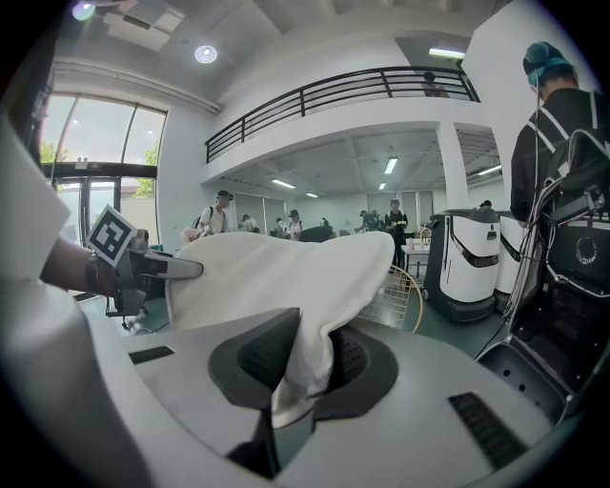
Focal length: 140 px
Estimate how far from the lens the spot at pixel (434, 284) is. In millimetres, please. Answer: 1248 millimetres
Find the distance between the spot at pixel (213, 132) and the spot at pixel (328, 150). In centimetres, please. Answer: 341.8 centimetres
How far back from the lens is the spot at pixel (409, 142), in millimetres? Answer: 2245 millimetres
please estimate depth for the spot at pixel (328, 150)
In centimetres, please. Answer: 283.4 centimetres
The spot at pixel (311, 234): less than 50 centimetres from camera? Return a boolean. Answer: false
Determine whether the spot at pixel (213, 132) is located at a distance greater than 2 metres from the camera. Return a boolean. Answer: true
